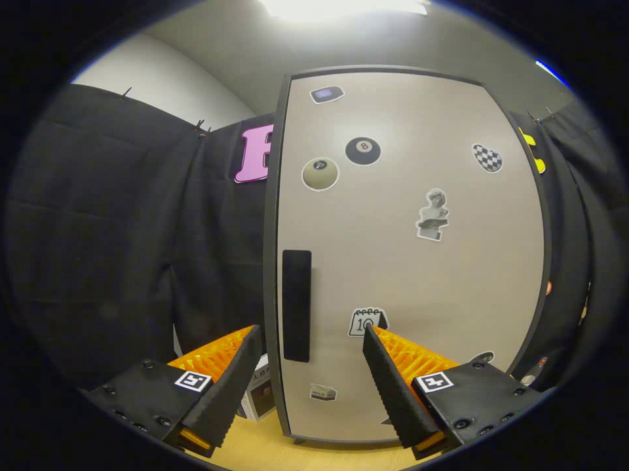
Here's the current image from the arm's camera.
Should a centred tool travel towards or away from the right side of the frame to grab the checkered sticker at (487, 157)?
Answer: Towards
Could the gripper sweep through the whole right half of the photo and hit the bust sticker at (433, 215)?
Answer: Yes
Which side of the checkered sticker at (487, 157) is the midpoint between the checkered sticker at (487, 157) and the pale ball sticker at (320, 174), right or left?
Answer: Left
The arm nudges the bust sticker at (433, 215) directly toward the dark vertical handle. In which image direction does the bust sticker at (433, 215) move, right or left?
Answer: Left
